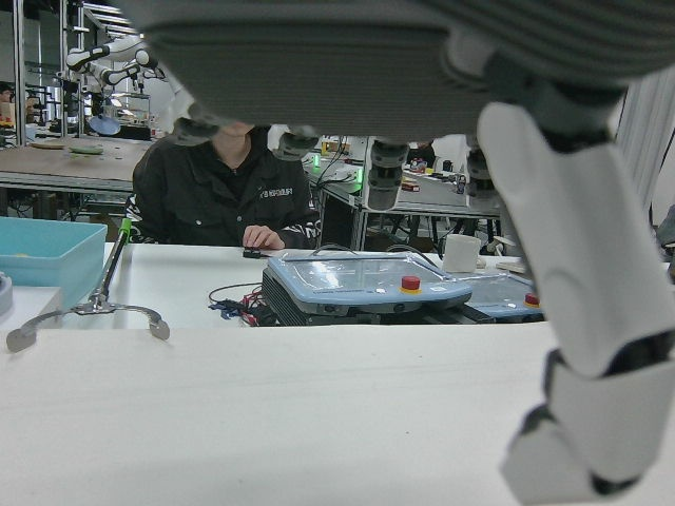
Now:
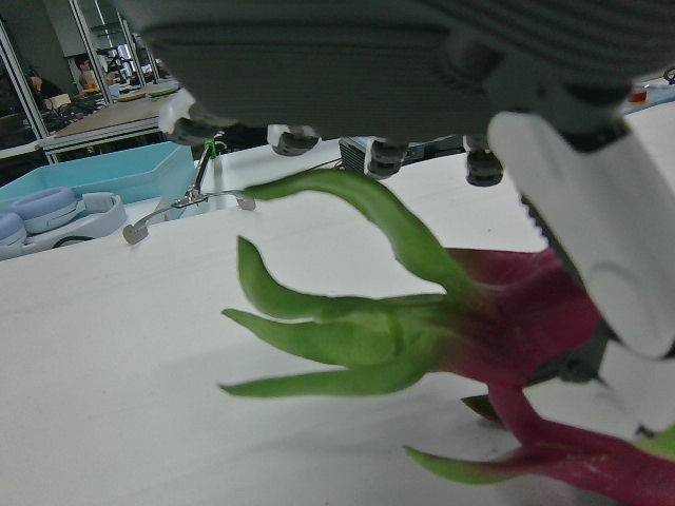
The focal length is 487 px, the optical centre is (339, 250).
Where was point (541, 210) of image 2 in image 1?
on the gripper
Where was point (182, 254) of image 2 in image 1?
[72, 382]
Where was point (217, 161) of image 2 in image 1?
[128, 252]
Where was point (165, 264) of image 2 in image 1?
[48, 391]
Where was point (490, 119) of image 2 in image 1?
on the gripper
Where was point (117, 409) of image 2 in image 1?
out of view
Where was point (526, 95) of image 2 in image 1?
on the gripper
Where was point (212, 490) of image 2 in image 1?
out of view
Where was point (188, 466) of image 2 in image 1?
out of view
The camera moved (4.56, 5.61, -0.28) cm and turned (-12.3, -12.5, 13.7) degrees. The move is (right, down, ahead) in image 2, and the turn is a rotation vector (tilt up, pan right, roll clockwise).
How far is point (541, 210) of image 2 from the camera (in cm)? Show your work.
Match in image 1: it moves with the camera, so can't triangulate
Depth by eye ≈ 8.7 cm
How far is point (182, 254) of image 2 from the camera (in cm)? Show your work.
Match in image 1: (72, 382)
Lens distortion: small
Without the rotation = (72, 382) rotated by (12.3, 12.5, -13.7) degrees = (226, 309)
Shift in y = 309 - 254 = 55 px
Pixels from centre = 309 - 250 = 59 px
Depth = (focal length * move down - pixels from centre * move ahead) / shift = (487 * 5.61 - 59 * (-0.28)) / 55 = (2732.07 - (-16.52)) / 55 = 2748.59 / 55 = 50.0 cm
